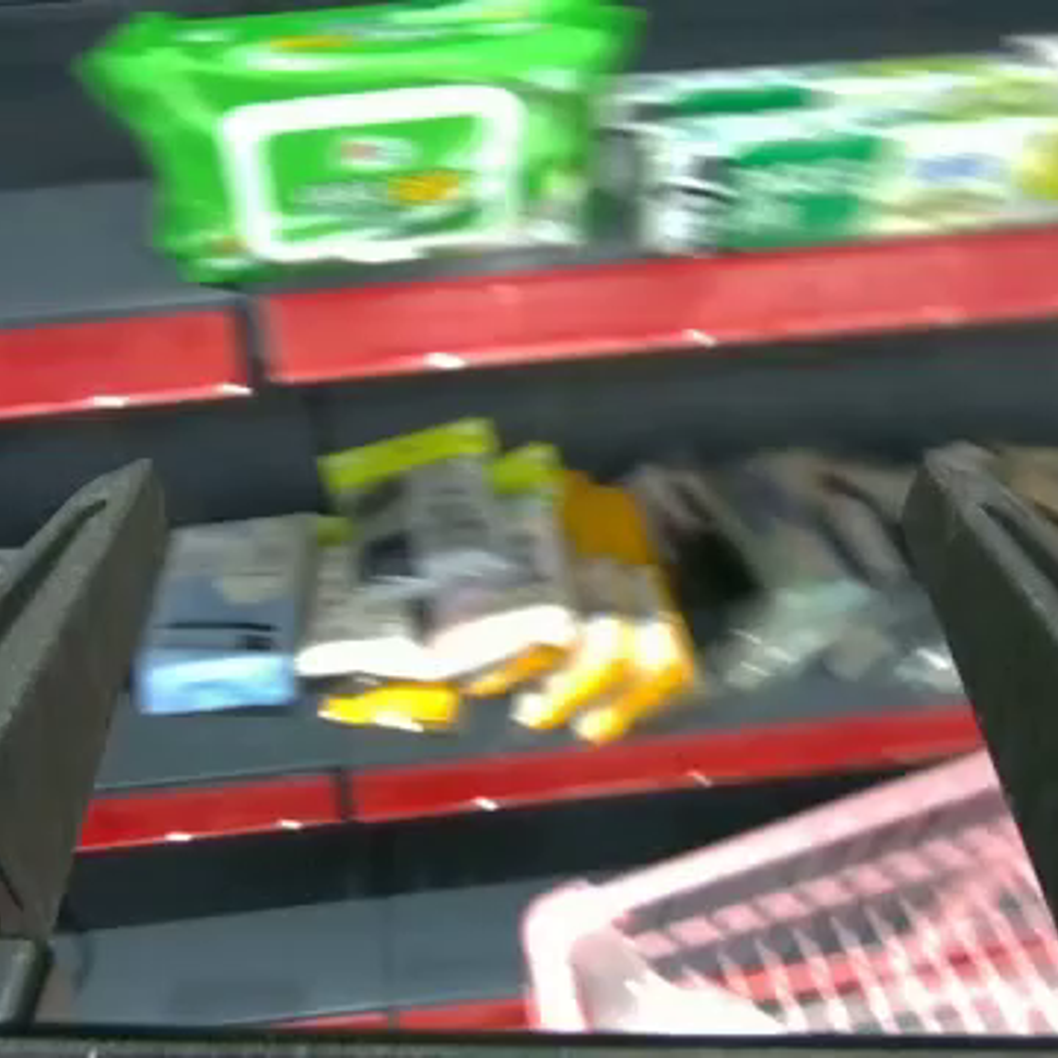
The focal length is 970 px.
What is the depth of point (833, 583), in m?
0.774
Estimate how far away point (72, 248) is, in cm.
48.3
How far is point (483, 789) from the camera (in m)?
0.750
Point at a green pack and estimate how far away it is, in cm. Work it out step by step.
Pixel: (362, 133)
Opposite edges: (146, 150), (593, 125)
Size in the image = sqrt((593 - 146)**2 + (150 - 125)**2) = 448 px
Actual size ~ 18.5 cm
Distance = focal length * actual size / size in the image = 970 * 18.5 / 448 = 40.1 cm
